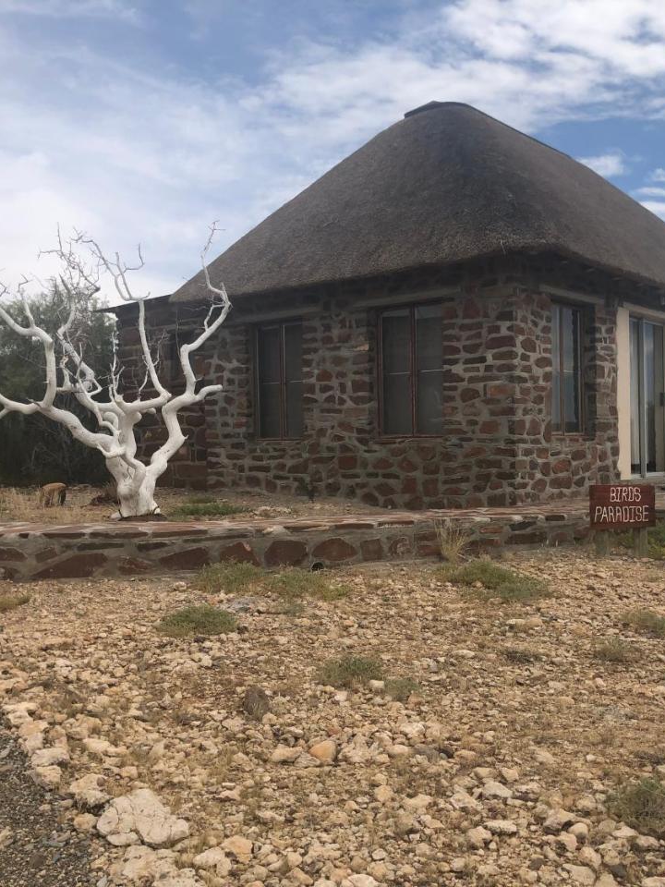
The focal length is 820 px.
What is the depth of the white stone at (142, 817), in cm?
276.6
